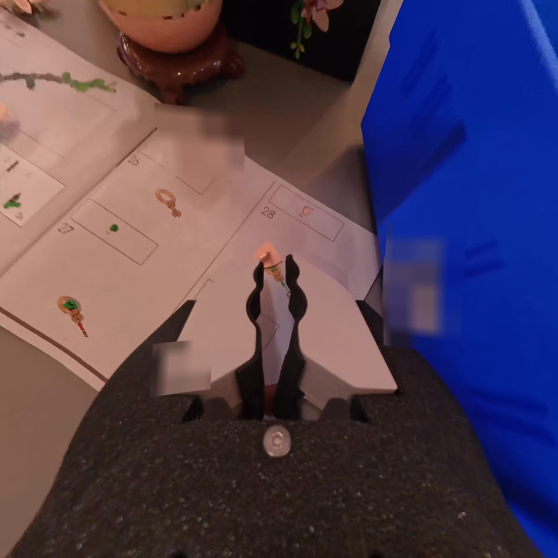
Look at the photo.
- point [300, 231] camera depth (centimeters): 16
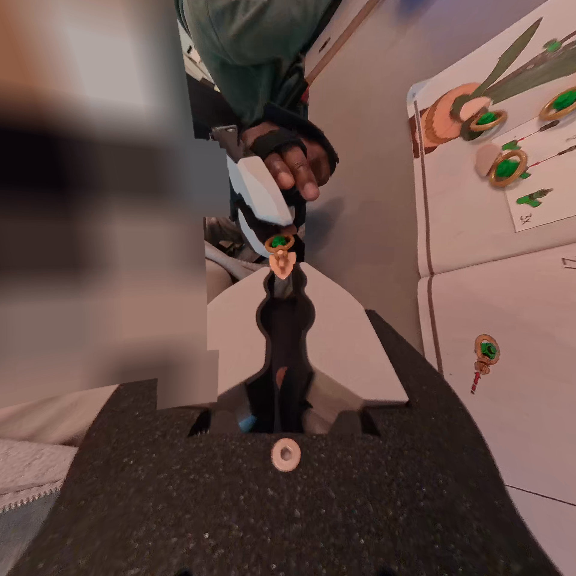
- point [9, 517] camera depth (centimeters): 16
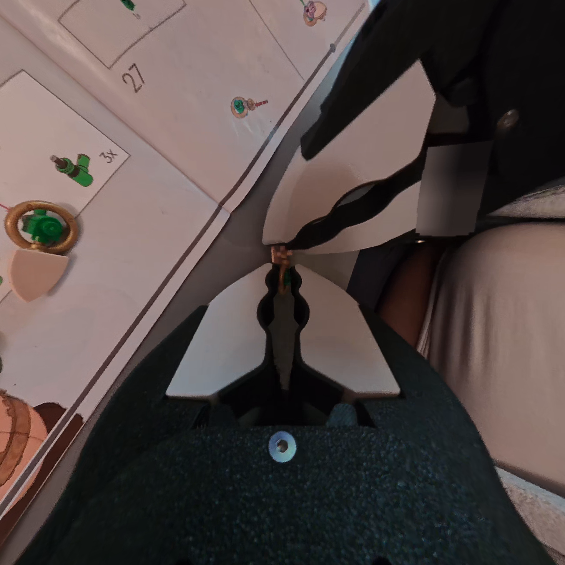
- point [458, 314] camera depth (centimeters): 21
